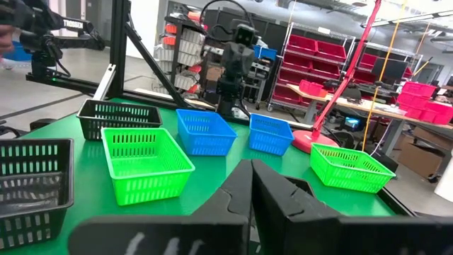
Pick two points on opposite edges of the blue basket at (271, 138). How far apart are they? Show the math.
Actual size ≈ 10.5 cm
Opposite edges: (250, 130), (292, 140)
Size in pixels = √((292 - 250)² + (140 - 130)²) = 43 px
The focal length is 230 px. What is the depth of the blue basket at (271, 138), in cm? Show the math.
Depth = focal length · actual size / size in pixels = 230 · 10.5 / 43 = 56.2 cm
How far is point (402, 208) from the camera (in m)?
0.438
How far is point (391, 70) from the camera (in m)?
3.368
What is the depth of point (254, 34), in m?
0.577
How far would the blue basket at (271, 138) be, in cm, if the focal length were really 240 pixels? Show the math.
Depth = focal length · actual size / size in pixels = 240 · 10.5 / 43 = 58.6 cm
